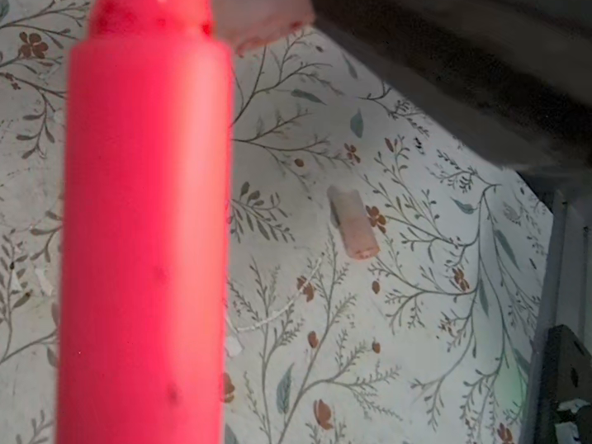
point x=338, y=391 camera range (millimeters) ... 288
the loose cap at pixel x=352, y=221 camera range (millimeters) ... 364
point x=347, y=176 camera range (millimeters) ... 383
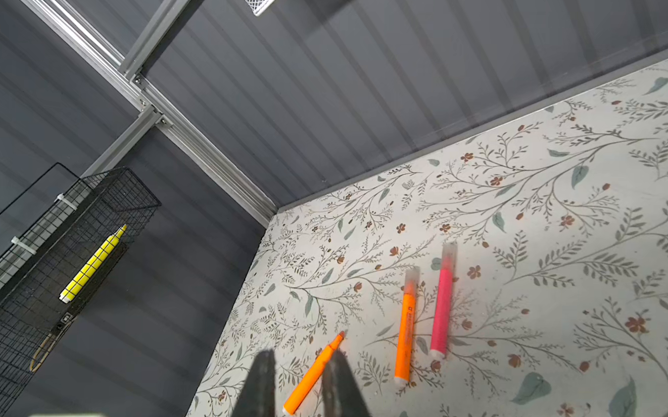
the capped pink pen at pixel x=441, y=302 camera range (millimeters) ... 413
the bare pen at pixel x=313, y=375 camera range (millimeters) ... 469
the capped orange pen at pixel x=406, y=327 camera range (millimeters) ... 422
